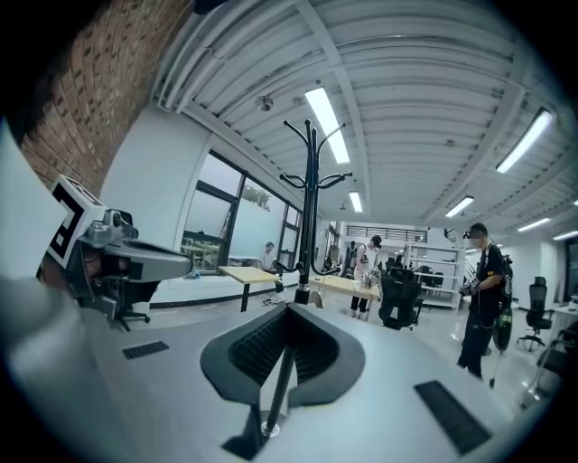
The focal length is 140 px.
- Where in the image do you see a rack, and how far from the camera (in cm)? If something is missing from the image, reply none.
- (x=311, y=199), 50 centimeters
